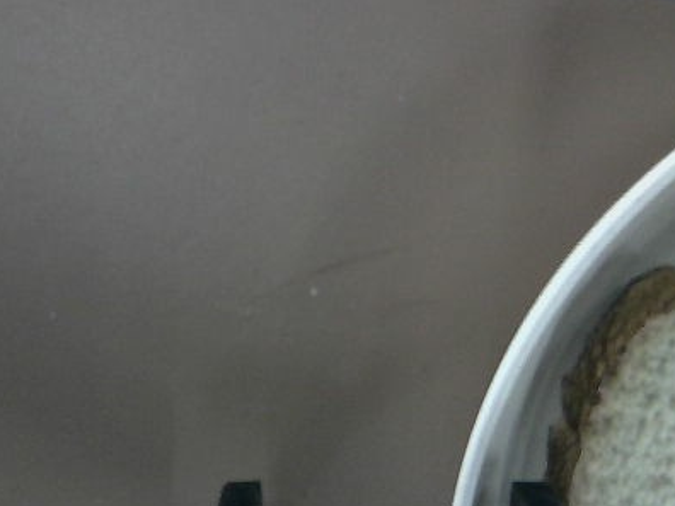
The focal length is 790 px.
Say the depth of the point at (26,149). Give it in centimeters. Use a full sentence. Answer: From where the picture was taken, the point at (26,149) is about 14.7 cm away.
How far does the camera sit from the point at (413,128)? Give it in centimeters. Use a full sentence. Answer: The photo places the point at (413,128) at a depth of 15.0 cm.
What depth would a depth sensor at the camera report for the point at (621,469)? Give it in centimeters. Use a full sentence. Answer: Seen from the camera, the point at (621,469) lies at a depth of 15.0 cm.
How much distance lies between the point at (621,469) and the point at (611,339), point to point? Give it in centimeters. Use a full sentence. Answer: The distance of the point at (621,469) from the point at (611,339) is about 2.5 cm.
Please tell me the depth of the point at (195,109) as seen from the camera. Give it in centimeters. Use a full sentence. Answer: The point at (195,109) has a depth from the camera of 14.7 cm.
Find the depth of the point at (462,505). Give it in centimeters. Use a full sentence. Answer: The distance from the camera to the point at (462,505) is 14.6 cm.
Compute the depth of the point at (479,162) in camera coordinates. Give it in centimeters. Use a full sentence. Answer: From the look of it, the point at (479,162) is 15.3 cm from the camera.
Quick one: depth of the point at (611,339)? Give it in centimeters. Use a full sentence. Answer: The distance from the camera to the point at (611,339) comes out to 14.6 cm.
